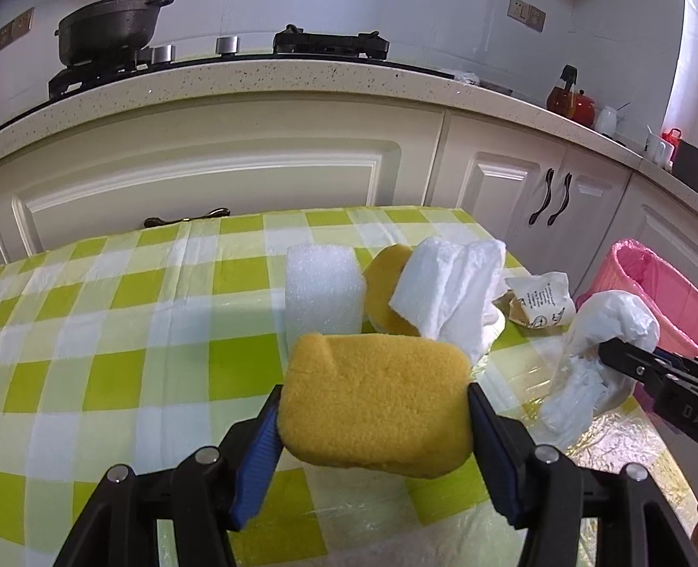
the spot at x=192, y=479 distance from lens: 2.4 inches
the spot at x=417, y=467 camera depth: 3.6 inches
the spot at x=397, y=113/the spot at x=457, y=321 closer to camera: The spot at x=457, y=321
